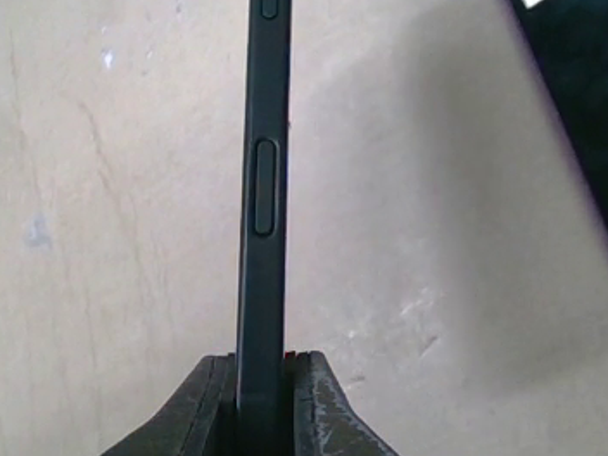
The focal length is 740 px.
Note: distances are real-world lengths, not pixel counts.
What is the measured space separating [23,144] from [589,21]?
0.799 ft

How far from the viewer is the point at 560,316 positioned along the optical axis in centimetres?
22.1

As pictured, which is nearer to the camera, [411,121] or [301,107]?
[411,121]

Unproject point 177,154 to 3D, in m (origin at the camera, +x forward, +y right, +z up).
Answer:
(0.293, -0.050, 0.029)

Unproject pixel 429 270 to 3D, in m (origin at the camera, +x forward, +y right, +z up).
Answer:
(0.241, 0.041, -0.014)

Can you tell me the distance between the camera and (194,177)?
288 mm

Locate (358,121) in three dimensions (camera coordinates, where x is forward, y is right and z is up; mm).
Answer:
(254, 19, 36)

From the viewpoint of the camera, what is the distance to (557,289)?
8.71 inches

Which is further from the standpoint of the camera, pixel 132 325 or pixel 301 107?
pixel 132 325

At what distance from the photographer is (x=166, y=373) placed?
0.970 feet

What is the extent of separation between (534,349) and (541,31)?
94 mm

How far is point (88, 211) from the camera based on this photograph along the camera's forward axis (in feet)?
1.037

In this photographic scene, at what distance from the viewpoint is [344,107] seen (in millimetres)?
256

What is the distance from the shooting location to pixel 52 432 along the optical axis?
328 millimetres

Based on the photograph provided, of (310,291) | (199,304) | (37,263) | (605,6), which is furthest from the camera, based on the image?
(37,263)

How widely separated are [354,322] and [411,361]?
0.024 meters

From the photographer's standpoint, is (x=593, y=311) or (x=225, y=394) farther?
(x=593, y=311)

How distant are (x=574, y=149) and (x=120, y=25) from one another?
190 millimetres

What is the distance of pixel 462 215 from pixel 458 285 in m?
0.023

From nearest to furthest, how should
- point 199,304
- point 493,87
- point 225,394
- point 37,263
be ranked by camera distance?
1. point 225,394
2. point 493,87
3. point 199,304
4. point 37,263

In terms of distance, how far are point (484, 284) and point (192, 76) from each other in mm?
137

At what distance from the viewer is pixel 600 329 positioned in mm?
215

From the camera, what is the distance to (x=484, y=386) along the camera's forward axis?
23.2 cm
